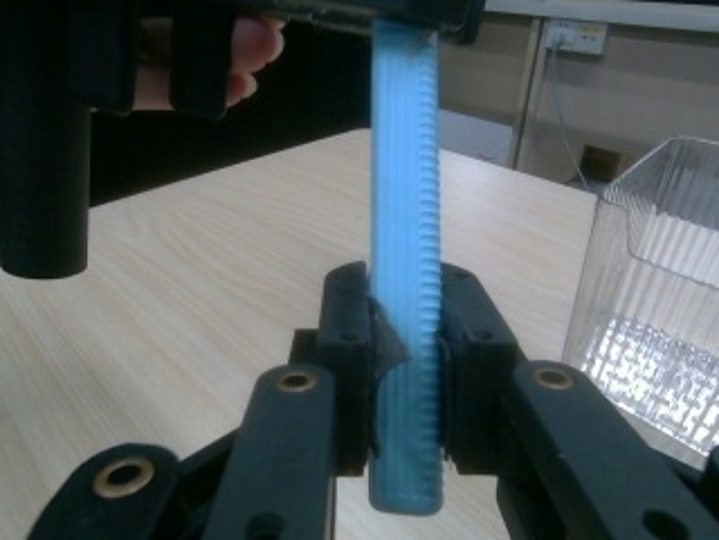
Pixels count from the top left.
Comparing how far point [481, 86] and point [338, 210] are from the camera, the nearer is point [338, 210].
Comparing how far point [183, 361] and point [529, 140] are from the camera, the nearer is point [183, 361].
Comparing how far point [160, 165] and point [284, 158] are from the camera, the nearer is point [284, 158].
The depth of point [151, 284] is 34.5cm.
